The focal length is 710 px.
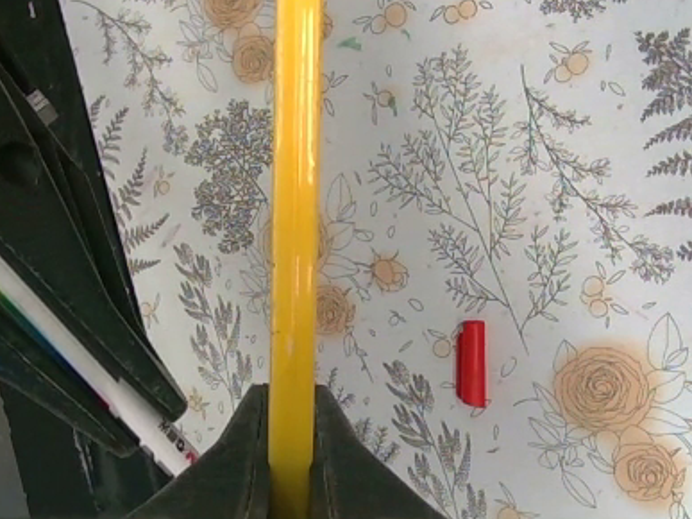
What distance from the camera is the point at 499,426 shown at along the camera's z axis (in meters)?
0.345

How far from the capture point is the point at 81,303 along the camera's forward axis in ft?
0.507

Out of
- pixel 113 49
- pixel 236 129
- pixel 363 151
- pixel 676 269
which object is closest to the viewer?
pixel 676 269

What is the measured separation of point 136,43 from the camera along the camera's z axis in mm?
424

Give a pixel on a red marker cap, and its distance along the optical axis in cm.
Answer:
(472, 364), 34.4 cm

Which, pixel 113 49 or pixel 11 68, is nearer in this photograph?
pixel 11 68

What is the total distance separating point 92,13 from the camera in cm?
43.7

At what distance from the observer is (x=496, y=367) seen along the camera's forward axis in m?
0.347

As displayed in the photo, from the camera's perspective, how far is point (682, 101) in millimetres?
329

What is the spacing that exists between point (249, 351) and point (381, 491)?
30.8cm

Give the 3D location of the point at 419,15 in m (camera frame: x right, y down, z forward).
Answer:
(0.037, -0.124, 0.370)

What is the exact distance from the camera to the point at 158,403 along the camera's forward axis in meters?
0.174

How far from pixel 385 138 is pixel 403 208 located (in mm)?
38

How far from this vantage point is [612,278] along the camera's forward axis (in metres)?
0.333

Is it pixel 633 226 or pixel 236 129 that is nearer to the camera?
pixel 633 226

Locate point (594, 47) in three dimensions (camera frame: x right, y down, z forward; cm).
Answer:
(11.5, -9.8, 34.2)

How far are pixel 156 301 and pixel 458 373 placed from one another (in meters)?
0.182

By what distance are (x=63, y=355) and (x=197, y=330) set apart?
24.1 centimetres
